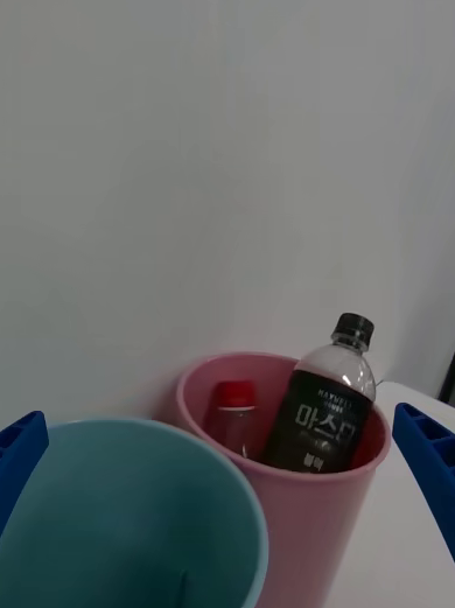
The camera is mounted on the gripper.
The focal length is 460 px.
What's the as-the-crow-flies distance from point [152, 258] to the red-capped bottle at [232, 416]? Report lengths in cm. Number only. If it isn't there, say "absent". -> 16.5
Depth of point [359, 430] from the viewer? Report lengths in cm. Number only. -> 35.1
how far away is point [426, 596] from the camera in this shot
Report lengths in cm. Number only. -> 47.4
